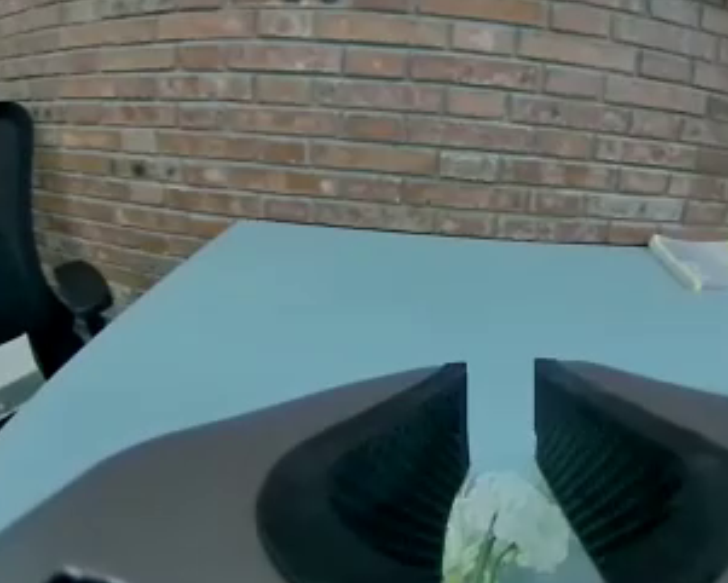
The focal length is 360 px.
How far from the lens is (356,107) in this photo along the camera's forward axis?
0.63m

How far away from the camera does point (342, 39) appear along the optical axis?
1.859 ft

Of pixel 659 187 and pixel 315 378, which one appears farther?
pixel 659 187

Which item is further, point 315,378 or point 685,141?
point 685,141

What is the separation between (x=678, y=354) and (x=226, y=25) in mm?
938

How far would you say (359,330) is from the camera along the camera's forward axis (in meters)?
0.50

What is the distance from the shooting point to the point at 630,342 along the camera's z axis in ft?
1.35

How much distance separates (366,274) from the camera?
0.61 m

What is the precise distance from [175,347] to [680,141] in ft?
2.99

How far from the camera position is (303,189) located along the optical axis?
29.10 inches

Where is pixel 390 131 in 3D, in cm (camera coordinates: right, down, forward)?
(3.7, -28.9, 63.4)

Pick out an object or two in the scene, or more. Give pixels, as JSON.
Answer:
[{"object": "white flowers", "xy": [501, 550]}]

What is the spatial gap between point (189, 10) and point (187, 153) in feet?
0.95

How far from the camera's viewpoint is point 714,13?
0.33 meters

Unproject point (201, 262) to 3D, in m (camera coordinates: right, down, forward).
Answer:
(-0.279, -0.040, 0.655)

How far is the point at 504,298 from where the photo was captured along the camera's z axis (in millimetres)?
529

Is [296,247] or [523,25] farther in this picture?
[296,247]

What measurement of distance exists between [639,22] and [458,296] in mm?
599
